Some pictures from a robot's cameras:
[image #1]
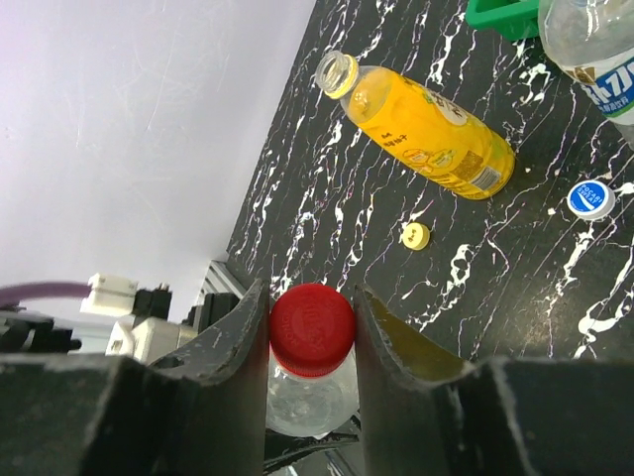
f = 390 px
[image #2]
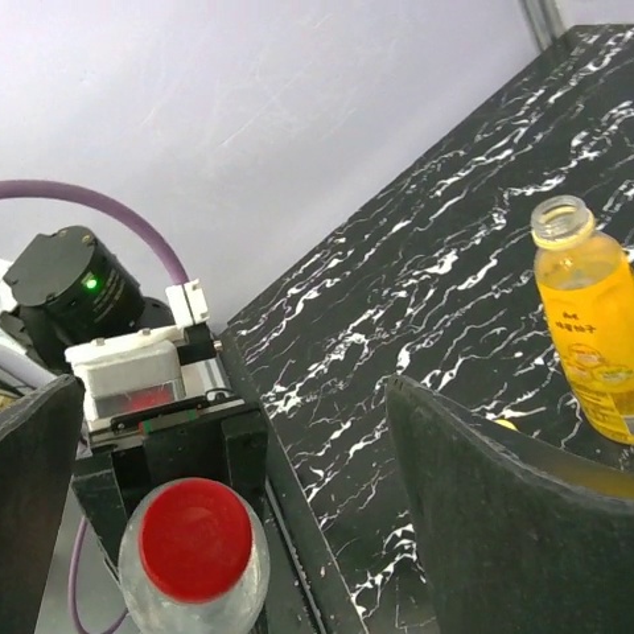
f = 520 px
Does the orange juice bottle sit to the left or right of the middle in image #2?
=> Right.
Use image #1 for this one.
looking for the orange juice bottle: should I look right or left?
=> Right.
